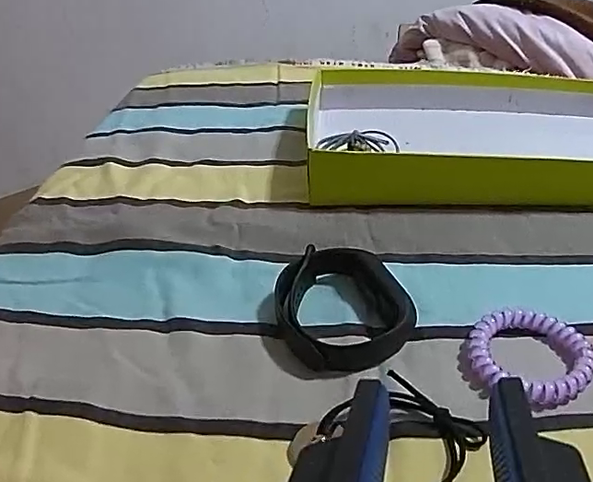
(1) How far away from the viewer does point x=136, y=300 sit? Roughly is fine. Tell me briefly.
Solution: 26 cm.
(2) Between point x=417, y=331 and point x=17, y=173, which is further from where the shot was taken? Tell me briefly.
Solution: Point x=17, y=173 lies farther out.
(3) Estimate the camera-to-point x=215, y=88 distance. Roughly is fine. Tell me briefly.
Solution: The depth is 49 cm.
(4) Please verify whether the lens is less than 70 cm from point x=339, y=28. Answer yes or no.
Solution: no
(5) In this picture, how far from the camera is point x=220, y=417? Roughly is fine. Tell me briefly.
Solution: The depth is 20 cm.
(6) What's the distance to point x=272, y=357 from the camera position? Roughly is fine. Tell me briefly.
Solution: It's roughly 23 cm from the lens.
